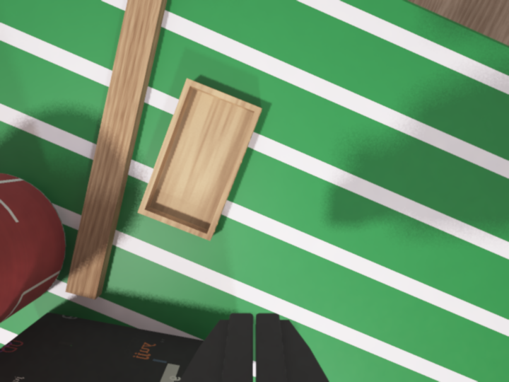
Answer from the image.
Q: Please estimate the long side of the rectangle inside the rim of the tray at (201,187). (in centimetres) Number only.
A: 6.6
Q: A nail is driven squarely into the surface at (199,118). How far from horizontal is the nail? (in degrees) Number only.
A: 90
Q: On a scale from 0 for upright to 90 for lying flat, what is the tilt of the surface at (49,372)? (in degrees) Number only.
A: 0
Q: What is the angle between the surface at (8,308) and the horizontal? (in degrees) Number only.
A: 89
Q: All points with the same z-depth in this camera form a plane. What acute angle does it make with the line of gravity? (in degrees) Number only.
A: 84
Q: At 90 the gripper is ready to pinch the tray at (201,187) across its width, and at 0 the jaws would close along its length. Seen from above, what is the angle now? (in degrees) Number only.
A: 69
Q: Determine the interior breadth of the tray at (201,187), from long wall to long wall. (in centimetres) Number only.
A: 3.4
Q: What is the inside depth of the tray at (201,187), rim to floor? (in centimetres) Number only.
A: 0.9
